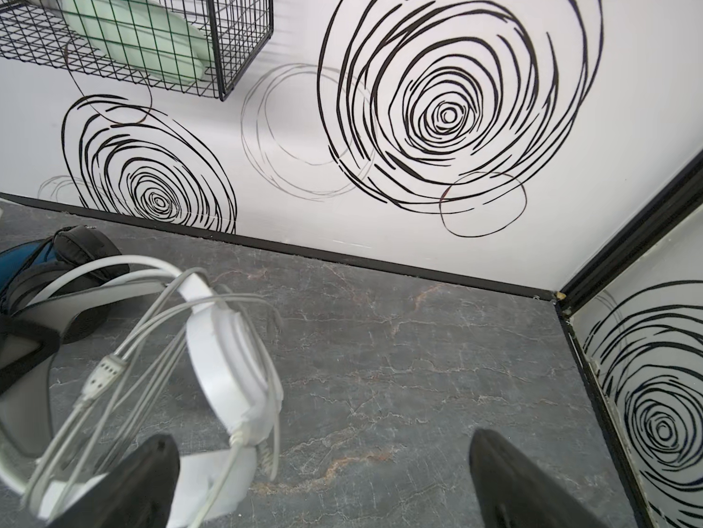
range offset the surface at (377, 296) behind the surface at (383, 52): 142 millimeters.
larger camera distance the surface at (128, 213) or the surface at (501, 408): The surface at (128, 213).
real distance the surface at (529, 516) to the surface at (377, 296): 444 millimeters.
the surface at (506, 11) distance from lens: 340 millimeters.
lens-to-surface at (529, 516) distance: 72 millimeters.
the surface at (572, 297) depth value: 577 millimeters.
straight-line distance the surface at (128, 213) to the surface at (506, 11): 658 millimeters.
